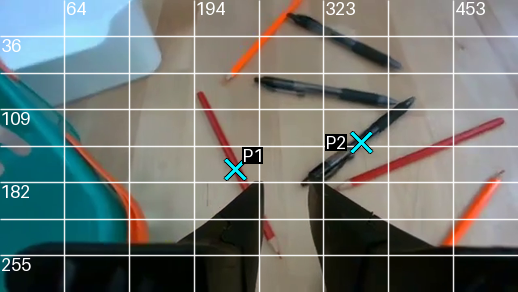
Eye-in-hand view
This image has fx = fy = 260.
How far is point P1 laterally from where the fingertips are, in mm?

left: 34

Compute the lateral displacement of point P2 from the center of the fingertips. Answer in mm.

right: 80

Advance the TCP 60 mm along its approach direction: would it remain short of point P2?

yes

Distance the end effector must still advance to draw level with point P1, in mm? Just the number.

115

